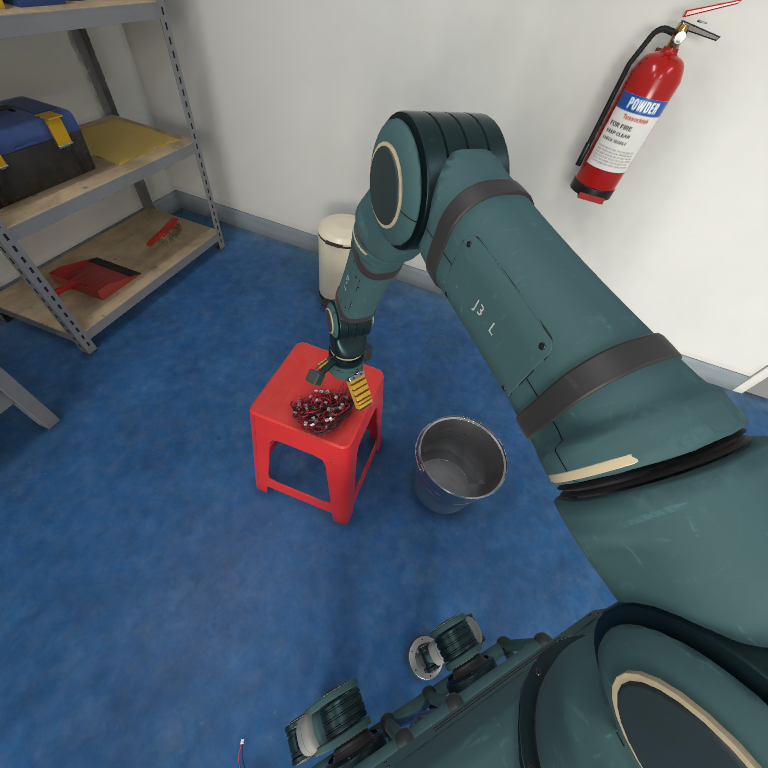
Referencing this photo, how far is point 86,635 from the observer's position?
0.914 meters

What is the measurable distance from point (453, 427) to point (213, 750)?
40.27 inches

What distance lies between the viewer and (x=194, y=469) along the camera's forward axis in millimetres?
1207

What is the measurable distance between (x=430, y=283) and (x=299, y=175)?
85.7cm

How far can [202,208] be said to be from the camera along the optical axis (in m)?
2.104

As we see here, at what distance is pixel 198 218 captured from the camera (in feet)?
6.928

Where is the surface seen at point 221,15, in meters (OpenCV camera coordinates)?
(-0.643, -1.457, 1.395)

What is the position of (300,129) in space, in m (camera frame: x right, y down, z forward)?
(-0.380, -1.158, 1.606)

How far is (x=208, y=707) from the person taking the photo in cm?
86.3

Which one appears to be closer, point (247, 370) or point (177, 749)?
point (177, 749)

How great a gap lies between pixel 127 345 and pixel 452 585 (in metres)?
1.562

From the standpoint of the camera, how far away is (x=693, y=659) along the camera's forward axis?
0.444 feet

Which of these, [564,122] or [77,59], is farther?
[77,59]

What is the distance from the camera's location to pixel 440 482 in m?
1.291

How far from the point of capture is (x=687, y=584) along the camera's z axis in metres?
0.140

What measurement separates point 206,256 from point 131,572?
1.540 m

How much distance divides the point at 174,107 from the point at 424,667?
8.265ft

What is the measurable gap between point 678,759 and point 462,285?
24.7 centimetres

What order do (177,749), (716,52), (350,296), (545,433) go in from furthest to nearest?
(716,52) → (177,749) → (350,296) → (545,433)

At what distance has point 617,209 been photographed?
142.0 centimetres

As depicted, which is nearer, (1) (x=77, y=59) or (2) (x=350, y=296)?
(2) (x=350, y=296)

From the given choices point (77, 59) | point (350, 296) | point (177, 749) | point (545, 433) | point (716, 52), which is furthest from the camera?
point (77, 59)

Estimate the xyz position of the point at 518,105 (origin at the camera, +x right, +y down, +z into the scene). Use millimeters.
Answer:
(492, -1019, 1291)
